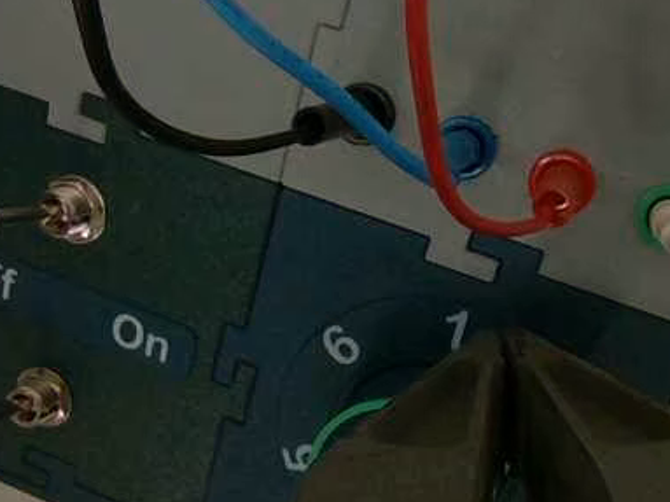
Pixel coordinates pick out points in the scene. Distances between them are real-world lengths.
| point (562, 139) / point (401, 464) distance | 3.6 inches |
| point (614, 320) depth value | 5.9 inches |
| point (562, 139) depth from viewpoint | 5.8 inches |
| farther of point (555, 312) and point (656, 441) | point (555, 312) |
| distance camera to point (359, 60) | 6.2 inches |
